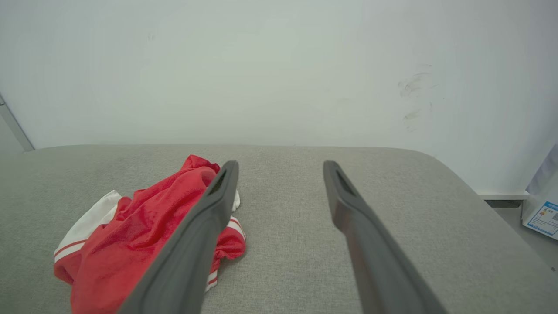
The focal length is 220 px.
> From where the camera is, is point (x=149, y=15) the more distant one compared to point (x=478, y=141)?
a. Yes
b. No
b. No
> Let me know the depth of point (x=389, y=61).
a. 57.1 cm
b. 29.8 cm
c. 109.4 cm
a. 57.1 cm
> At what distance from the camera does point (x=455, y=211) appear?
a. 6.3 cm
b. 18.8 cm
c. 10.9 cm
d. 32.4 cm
d. 32.4 cm
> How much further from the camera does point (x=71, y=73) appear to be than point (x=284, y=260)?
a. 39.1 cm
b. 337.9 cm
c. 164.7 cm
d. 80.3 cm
a. 39.1 cm
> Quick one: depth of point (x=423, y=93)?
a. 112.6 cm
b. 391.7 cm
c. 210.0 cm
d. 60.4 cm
d. 60.4 cm
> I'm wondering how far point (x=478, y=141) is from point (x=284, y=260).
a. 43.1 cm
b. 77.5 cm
b. 77.5 cm
